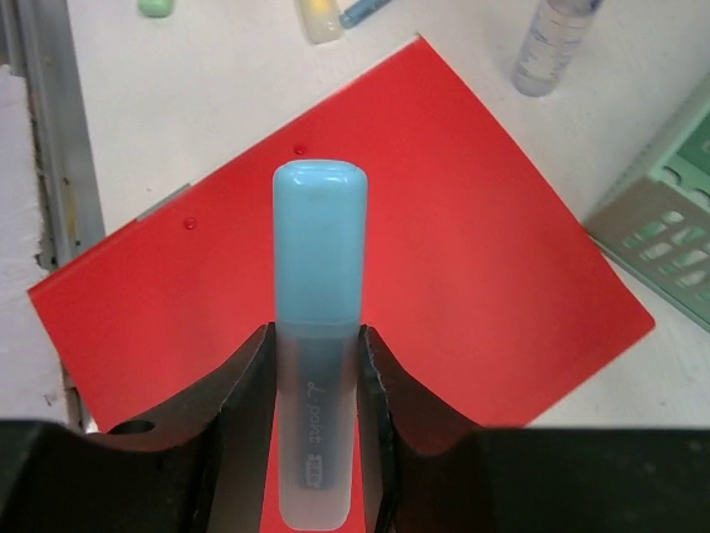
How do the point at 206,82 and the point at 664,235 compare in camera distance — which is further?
the point at 206,82

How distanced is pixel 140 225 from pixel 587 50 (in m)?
0.329

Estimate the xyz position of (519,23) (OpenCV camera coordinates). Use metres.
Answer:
(0.118, -0.174, 0.360)

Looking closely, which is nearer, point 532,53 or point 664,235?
point 664,235

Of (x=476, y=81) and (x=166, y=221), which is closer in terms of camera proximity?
(x=166, y=221)

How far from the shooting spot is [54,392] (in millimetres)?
307

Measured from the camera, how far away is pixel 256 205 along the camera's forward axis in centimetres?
31.9

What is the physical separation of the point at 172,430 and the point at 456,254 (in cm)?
25.8

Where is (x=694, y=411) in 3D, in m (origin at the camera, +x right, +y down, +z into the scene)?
(0.198, 0.085, 0.288)

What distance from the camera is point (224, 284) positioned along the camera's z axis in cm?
30.8

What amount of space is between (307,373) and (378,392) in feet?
0.148

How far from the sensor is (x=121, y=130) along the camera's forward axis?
35.8 centimetres

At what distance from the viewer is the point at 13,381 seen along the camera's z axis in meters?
0.311

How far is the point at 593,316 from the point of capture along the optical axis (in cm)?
30.1

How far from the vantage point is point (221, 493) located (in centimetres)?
6.9

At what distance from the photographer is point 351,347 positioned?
134 millimetres

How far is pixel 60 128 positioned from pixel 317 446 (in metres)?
0.354

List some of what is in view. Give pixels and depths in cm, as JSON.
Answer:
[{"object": "highlighter", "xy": [319, 352], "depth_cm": 13.3}, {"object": "folder", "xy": [465, 277], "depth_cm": 30.7}]
